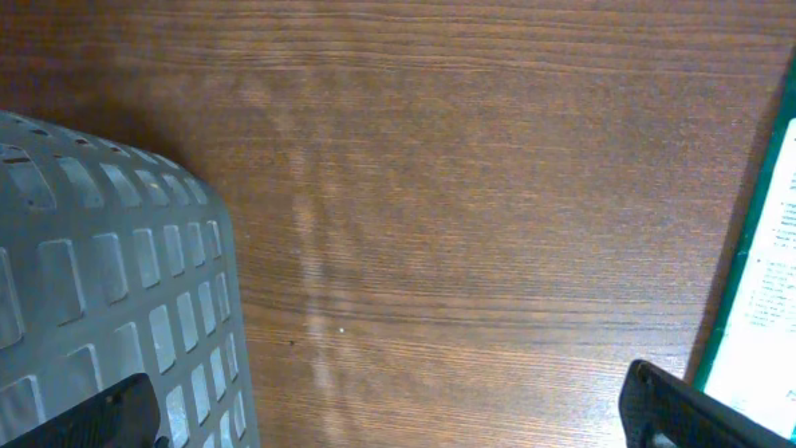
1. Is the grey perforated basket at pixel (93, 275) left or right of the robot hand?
left
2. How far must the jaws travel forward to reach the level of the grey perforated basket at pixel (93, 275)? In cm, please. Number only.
6.0
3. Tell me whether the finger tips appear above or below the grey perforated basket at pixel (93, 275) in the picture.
below
